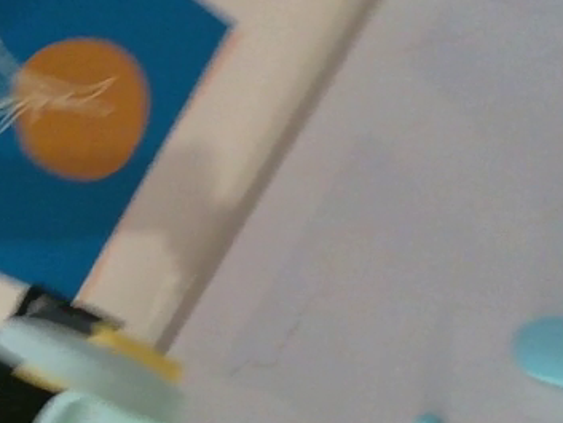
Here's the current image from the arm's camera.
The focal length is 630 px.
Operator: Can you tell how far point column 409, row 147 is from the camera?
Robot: around 64.3 cm
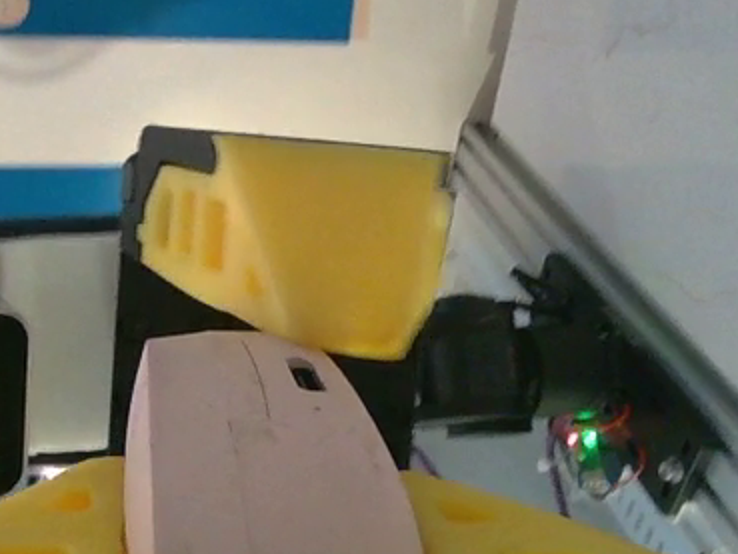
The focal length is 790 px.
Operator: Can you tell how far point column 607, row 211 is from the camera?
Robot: around 56.2 cm
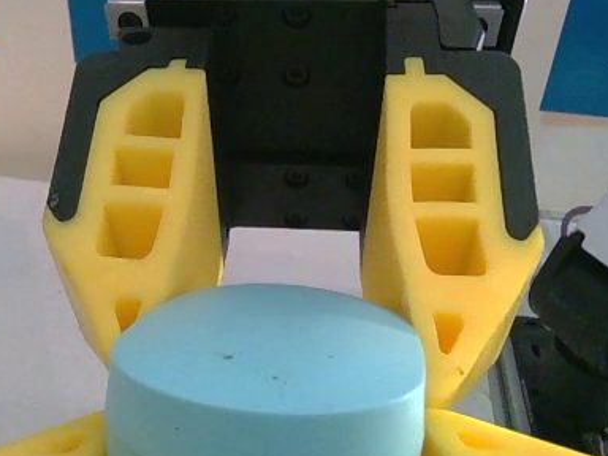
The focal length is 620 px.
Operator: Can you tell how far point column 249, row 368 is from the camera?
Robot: around 7.4 cm
